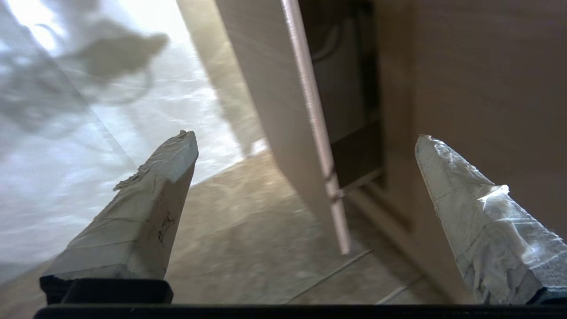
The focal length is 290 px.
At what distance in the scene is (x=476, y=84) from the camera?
22.4 cm

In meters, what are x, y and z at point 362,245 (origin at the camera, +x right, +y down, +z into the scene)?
(0.146, 0.161, 0.544)

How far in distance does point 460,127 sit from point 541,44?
0.307ft

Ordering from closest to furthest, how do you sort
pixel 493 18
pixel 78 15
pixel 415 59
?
pixel 493 18 → pixel 415 59 → pixel 78 15

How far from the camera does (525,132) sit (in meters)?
0.208

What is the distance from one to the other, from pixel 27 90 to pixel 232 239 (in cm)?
50.2

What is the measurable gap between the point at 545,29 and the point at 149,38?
0.635 meters

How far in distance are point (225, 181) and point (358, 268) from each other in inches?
16.95

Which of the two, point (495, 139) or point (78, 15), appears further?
point (78, 15)

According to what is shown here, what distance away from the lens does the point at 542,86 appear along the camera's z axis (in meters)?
0.184

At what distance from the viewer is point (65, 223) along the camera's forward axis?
27.88 inches

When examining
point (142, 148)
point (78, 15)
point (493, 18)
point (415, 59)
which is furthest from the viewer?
point (142, 148)

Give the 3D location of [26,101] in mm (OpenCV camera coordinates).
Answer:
(-507, -116, 553)

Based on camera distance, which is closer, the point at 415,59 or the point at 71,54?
the point at 415,59

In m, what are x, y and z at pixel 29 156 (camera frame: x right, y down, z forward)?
(-0.545, -0.010, 0.601)

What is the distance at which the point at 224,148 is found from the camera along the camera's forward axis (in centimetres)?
80.4

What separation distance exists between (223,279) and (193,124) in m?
0.380

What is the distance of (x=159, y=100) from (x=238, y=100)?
192 mm

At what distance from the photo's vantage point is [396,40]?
11.17 inches

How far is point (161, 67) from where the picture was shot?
0.629 meters

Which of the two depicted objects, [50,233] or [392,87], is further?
[50,233]

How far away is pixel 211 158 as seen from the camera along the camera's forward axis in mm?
801

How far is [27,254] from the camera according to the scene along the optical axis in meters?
0.708
